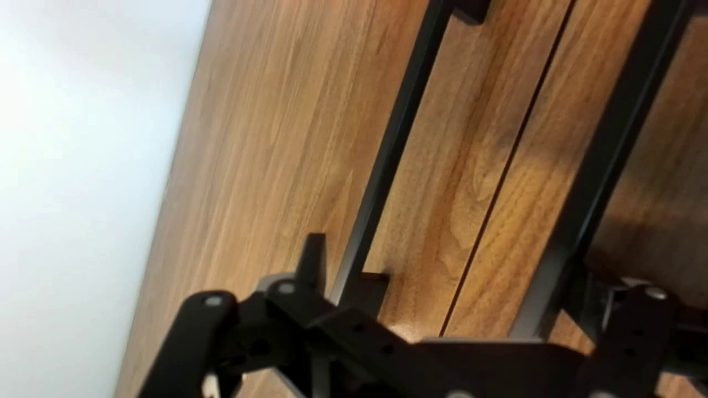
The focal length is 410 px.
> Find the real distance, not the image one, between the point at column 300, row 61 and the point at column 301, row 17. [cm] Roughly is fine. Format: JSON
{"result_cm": 5}
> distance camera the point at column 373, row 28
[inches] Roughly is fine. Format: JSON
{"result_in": 12}
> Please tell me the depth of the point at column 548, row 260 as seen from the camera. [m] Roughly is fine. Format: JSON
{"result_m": 0.14}
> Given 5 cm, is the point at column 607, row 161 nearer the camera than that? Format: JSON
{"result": false}
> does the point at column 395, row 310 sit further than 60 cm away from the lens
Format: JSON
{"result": false}
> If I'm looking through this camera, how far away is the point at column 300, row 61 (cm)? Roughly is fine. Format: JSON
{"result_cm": 37}
